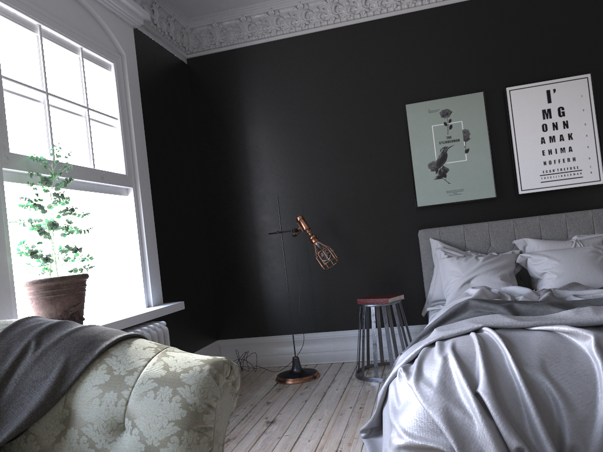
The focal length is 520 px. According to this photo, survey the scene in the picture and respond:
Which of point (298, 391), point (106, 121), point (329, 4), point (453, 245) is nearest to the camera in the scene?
point (106, 121)

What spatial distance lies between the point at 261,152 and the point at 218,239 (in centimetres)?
109

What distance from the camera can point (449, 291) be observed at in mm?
4585

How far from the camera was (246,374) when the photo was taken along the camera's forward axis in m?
5.49

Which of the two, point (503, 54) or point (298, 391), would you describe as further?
point (503, 54)

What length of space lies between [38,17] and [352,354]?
4050 millimetres

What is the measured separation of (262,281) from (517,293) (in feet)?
8.93

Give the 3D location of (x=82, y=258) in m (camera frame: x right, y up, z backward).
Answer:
(-1.38, -0.14, -3.28)

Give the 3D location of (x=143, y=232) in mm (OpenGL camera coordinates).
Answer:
(-1308, 35, -4318)

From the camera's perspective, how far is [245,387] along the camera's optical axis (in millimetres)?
4938

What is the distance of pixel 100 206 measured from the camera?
14.6ft

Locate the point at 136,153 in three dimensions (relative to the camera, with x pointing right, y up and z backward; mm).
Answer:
(-1366, 685, -4332)

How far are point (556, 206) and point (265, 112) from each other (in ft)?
10.2

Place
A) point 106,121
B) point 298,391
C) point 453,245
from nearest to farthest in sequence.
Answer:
1. point 106,121
2. point 298,391
3. point 453,245

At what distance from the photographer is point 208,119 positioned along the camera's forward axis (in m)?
5.86

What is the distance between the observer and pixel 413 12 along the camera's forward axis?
5.35 meters

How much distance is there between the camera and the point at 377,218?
214 inches

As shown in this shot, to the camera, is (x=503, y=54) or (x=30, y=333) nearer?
(x=30, y=333)

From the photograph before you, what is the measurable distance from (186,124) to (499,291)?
144 inches

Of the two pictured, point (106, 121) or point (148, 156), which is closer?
point (106, 121)

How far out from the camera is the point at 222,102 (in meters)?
5.82

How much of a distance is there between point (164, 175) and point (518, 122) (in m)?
3.48

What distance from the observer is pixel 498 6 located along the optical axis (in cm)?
516
